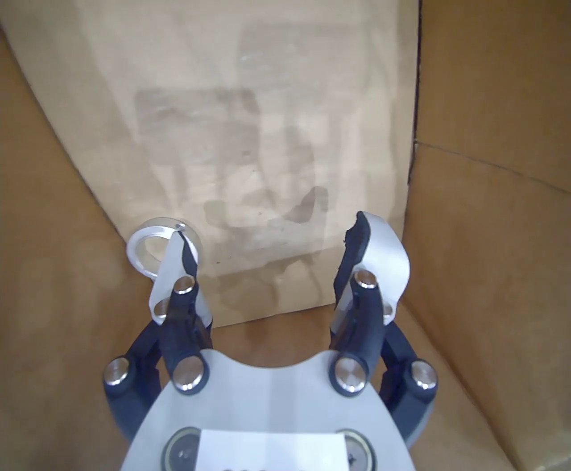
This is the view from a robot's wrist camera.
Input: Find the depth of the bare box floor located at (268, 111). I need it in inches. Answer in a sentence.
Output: The distance from the camera to the bare box floor located at (268, 111) is 4.8 inches.
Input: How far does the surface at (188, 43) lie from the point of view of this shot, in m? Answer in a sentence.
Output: The depth of the surface at (188, 43) is 0.102 meters.
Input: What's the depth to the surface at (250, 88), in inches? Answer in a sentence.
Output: From the lens, the surface at (250, 88) is about 4.5 inches away.
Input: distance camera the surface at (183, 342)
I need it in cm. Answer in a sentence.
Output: The surface at (183, 342) lies at roughly 6.9 centimeters from the camera.
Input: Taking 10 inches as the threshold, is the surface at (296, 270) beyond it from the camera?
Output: No
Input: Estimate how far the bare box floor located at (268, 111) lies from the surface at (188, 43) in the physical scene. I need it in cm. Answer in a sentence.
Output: The surface at (188, 43) and the bare box floor located at (268, 111) are 5.1 centimeters apart.
